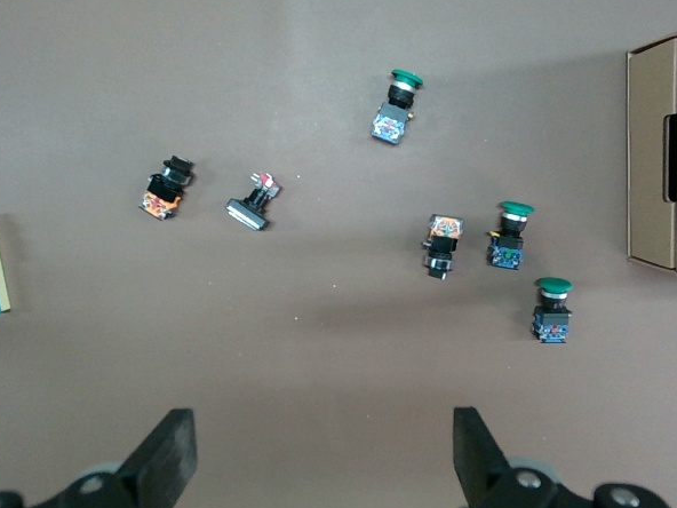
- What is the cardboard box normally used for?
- It is normally used for storing or carrying things.
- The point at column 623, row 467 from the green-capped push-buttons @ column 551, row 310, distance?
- 27.0 cm
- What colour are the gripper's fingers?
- The gripper's fingers are black.
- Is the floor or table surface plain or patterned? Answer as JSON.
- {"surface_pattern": "plain"}
